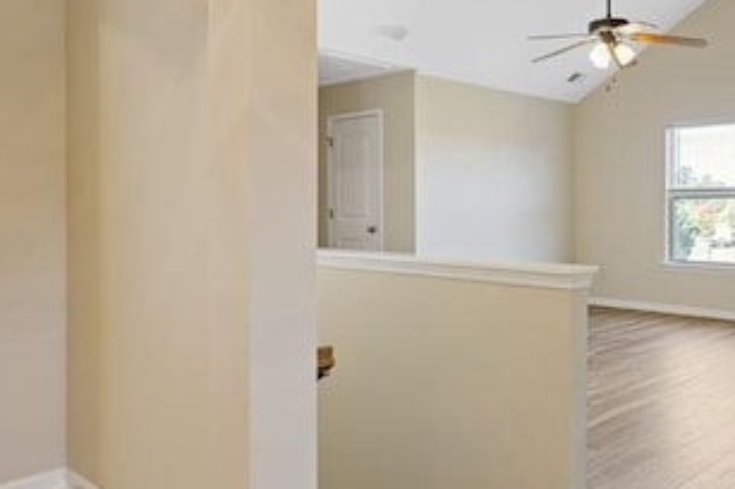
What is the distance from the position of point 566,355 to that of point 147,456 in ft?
5.25

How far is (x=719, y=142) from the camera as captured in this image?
6832 millimetres

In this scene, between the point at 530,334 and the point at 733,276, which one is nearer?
the point at 530,334

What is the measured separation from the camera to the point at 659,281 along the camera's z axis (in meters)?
7.34

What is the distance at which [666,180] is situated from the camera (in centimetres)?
725

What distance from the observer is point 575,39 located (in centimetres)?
649

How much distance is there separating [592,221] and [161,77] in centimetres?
658

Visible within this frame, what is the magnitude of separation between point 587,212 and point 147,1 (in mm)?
6583

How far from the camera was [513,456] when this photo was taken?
118 inches

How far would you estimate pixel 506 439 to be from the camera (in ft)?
9.97

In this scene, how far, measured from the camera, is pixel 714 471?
298 cm

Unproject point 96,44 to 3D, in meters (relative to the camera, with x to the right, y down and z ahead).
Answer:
(-1.03, -0.79, 2.79)

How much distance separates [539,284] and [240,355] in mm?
1431

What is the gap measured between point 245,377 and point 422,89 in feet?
16.9

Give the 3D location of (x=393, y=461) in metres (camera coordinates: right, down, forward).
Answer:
(0.17, 1.18, 3.79)

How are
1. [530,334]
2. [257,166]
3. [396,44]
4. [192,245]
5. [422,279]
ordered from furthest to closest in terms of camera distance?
[396,44], [422,279], [530,334], [192,245], [257,166]

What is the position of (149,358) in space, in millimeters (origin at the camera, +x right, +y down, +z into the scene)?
(-738, 391, 2519)

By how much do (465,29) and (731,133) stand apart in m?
3.10

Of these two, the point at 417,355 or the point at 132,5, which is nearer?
the point at 132,5

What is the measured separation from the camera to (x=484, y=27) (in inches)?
243

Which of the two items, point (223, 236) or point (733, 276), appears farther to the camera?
point (733, 276)

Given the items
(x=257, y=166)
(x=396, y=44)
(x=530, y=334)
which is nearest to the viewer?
(x=257, y=166)

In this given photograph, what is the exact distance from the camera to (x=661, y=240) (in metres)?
7.30
